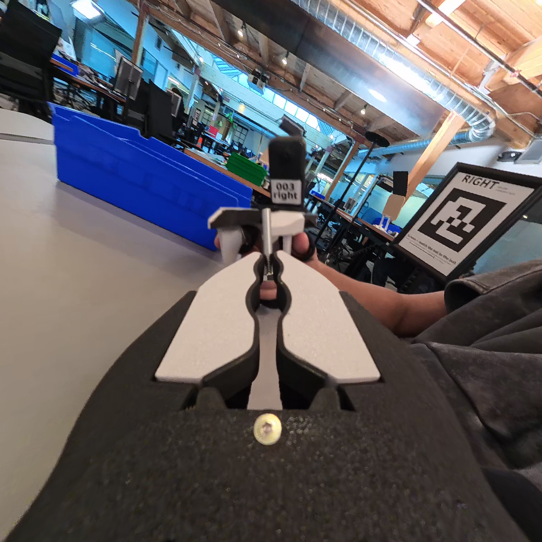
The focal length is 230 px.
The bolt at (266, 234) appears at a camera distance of 13.5 cm.
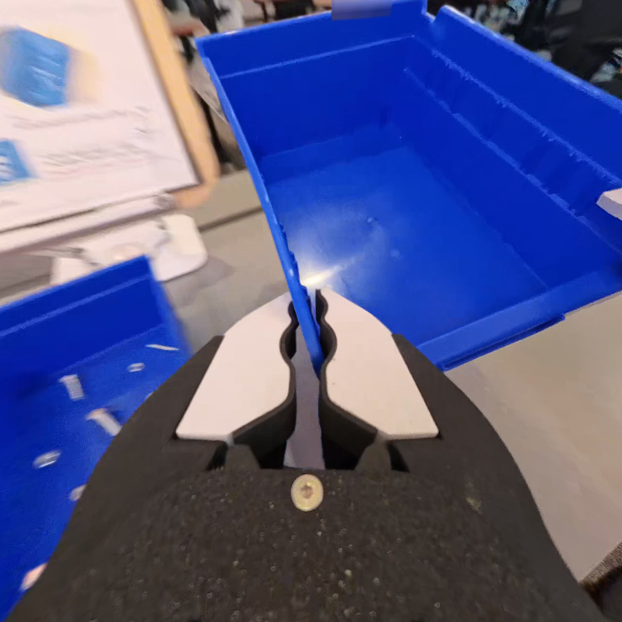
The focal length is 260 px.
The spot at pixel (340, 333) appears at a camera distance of 9.5 cm.
